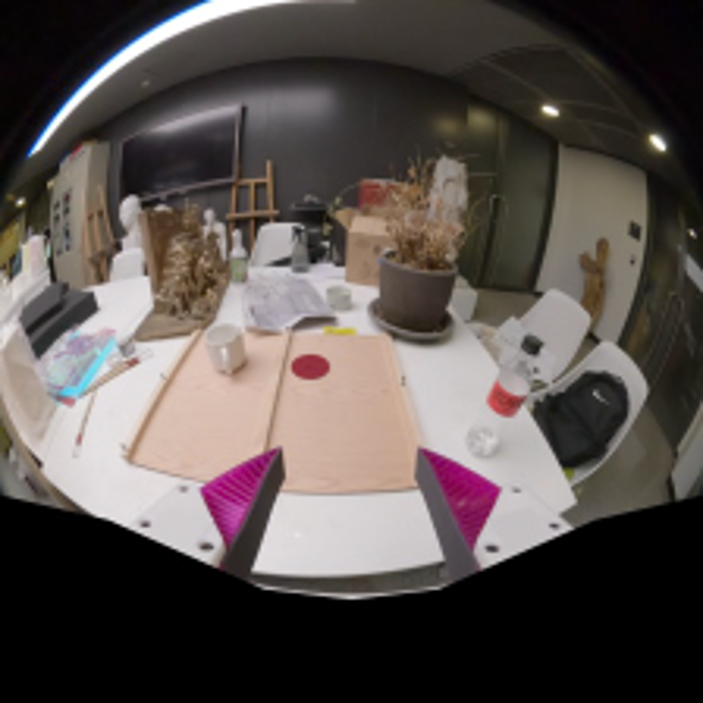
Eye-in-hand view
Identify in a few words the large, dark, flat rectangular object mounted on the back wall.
A wall-mounted screen
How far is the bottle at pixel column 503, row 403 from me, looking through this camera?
14.8 in
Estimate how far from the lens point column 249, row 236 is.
95.2 in
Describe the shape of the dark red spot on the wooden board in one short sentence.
It is round.
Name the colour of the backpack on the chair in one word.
Black
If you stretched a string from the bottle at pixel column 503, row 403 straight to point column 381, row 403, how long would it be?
9.9 in
